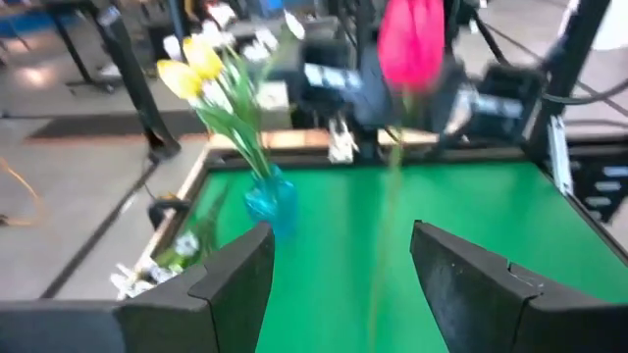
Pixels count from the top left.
Operator: Against the artificial flower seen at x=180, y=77, is the teal vase farther from or nearer to the camera? Select farther or closer.
A. farther
B. closer
Robot: A
Operator: left or right: which way must the artificial flower shift to be centred horizontally in the frame?
A. right
B. left
Robot: A
Operator: In the wrist camera image, which vertical direction is the teal vase from the artificial flower? Select down or up.
A. up
B. down
Robot: B
Operator: Seen in this image, does the gripper lie right or left of the teal vase?
A. right
B. left
Robot: A
